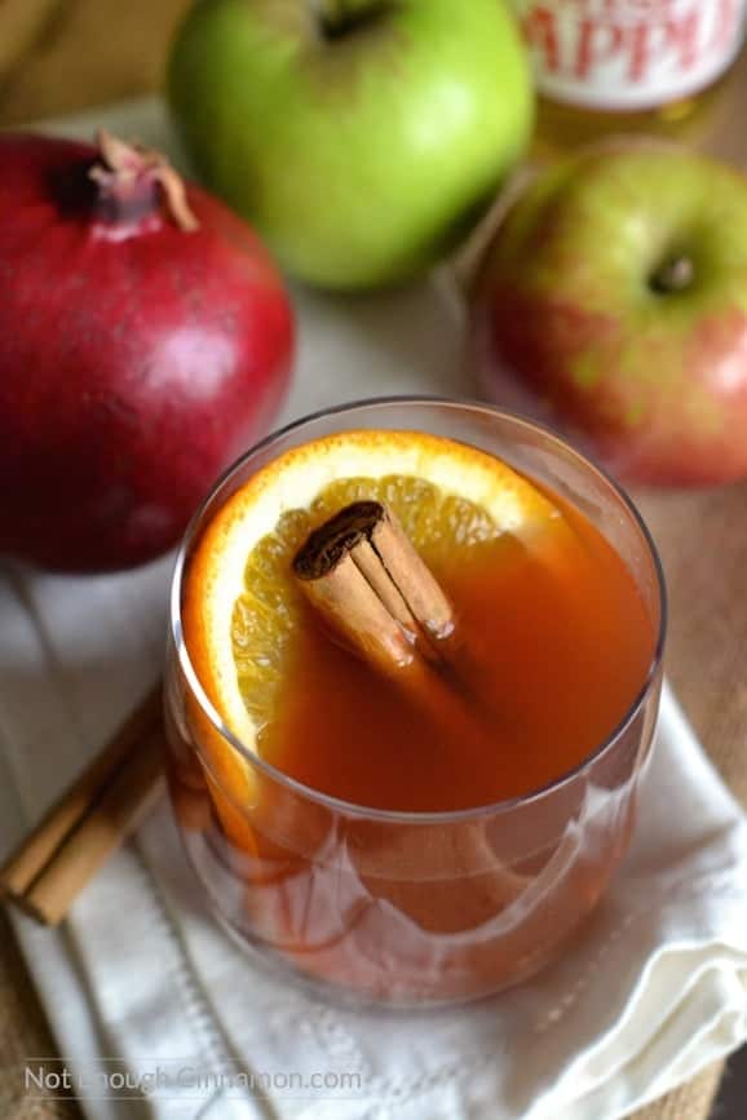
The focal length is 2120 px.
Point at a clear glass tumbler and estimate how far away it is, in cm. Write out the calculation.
Location: (415, 863)
Edge pixels: (353, 992), (529, 424)
Apparent size = sqrt((529 - 353)^2 + (992 - 424)^2) = 595 px
Real size ≈ 10.1 cm
Distance = focal length * real size / apparent size = 2120 * 10.1 / 595 = 36.0 cm
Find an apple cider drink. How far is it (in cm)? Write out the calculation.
Location: (410, 695)
Edge pixels: (389, 1000), (436, 406)
Apparent size = sqrt((436 - 389)^2 + (1000 - 406)^2) = 596 px
Real size ≈ 10.0 cm
Distance = focal length * real size / apparent size = 2120 * 10.0 / 596 = 35.6 cm
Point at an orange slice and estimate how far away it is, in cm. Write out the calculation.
Location: (283, 519)
Edge pixels: (194, 663), (477, 450)
Apparent size = sqrt((477 - 194)^2 + (663 - 450)^2) = 354 px
Real size ≈ 6.0 cm
Distance = focal length * real size / apparent size = 2120 * 6.0 / 354 = 35.9 cm
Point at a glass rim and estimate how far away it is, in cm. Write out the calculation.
Location: (394, 813)
Edge pixels: (169, 611), (666, 627)
Apparent size = sqrt((666 - 169)^2 + (627 - 611)^2) = 497 px
Real size ≈ 7.9 cm
Distance = focal length * real size / apparent size = 2120 * 7.9 / 497 = 33.7 cm
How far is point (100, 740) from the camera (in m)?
0.41
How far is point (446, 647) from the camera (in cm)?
36.3
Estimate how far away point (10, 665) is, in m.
0.42
